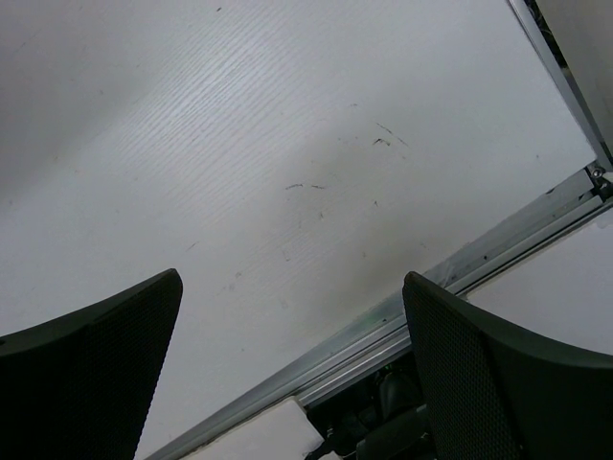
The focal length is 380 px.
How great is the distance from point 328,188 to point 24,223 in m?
0.299

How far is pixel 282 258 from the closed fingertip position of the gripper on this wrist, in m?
0.213

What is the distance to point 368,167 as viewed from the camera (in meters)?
0.338

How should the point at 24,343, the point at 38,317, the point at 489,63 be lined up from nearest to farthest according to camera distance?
the point at 24,343 < the point at 489,63 < the point at 38,317

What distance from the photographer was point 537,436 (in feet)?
0.214

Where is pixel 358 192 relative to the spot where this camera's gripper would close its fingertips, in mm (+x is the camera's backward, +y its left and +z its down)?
(-194, -54, -56)

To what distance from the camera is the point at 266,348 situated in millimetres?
385

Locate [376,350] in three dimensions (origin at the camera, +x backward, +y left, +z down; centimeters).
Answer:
(-37.7, -7.1, 11.5)

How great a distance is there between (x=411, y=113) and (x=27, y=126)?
1.144 ft

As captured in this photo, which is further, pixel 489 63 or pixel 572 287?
pixel 572 287

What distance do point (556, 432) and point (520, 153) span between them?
0.324m

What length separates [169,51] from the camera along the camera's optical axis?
0.321m

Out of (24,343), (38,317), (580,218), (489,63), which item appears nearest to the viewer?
(24,343)

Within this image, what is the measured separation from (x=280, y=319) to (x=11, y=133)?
0.307 meters

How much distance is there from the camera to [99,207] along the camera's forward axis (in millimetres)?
357

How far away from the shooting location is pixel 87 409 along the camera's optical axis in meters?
0.086

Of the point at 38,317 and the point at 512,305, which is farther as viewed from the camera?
the point at 38,317

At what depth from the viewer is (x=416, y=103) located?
1.060 ft

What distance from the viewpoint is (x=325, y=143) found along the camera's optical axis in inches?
13.15

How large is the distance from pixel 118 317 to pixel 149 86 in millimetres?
290

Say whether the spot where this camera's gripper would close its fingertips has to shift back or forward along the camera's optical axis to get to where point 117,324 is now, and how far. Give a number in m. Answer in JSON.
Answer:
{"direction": "back", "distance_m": 0.050}

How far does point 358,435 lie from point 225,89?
0.366 m

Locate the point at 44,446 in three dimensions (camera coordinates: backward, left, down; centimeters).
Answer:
(-7.4, 5.3, 4.2)

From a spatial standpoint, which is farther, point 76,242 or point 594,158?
point 76,242

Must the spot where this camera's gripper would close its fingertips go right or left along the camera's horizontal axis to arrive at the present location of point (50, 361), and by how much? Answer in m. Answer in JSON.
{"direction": "left", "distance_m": 0.045}

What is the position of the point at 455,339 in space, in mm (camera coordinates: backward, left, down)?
(-98, -39, 27)

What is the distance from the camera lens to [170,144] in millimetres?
340
